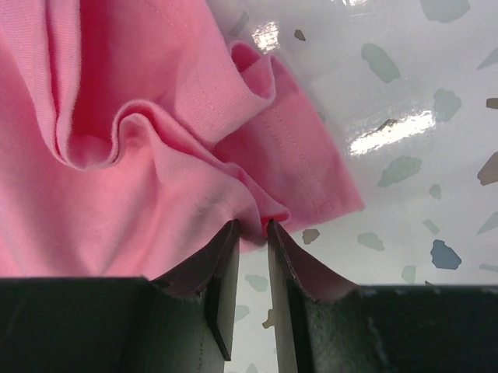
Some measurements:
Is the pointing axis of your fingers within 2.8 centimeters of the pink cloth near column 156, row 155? no
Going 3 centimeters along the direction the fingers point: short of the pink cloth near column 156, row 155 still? no
